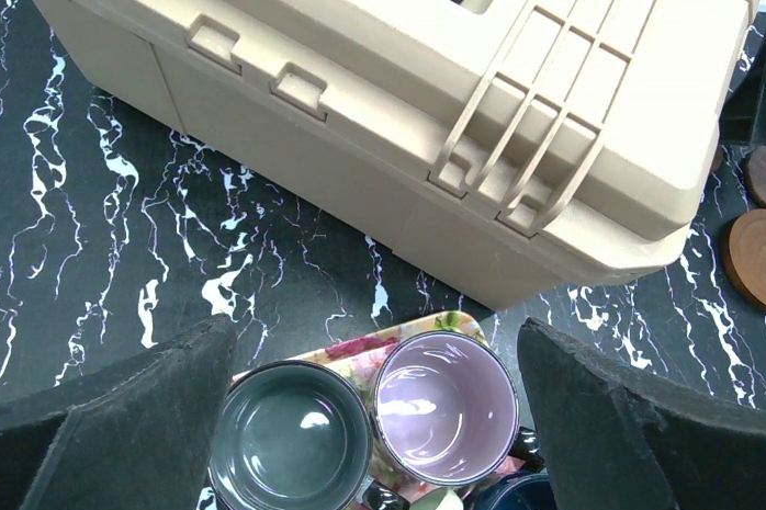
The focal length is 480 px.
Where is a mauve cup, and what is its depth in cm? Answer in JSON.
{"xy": [446, 407], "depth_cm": 30.5}
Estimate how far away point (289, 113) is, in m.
0.24
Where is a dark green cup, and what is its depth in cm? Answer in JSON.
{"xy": [292, 441], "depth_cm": 32.2}
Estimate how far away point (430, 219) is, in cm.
30.7
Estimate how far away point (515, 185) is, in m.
0.21
